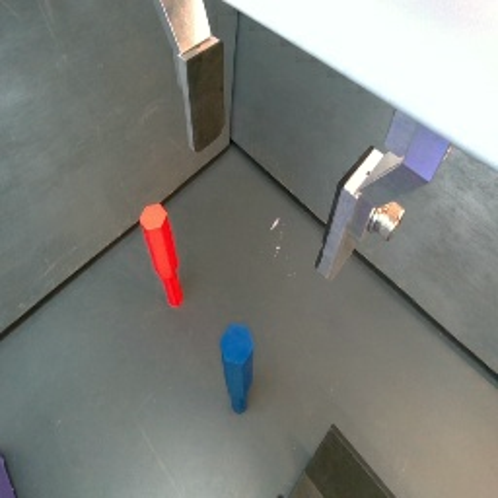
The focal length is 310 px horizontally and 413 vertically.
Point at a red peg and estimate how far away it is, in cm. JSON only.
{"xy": [154, 222], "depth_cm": 24.6}
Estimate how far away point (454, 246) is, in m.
0.296
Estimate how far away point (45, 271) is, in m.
0.320
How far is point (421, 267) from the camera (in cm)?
31.5
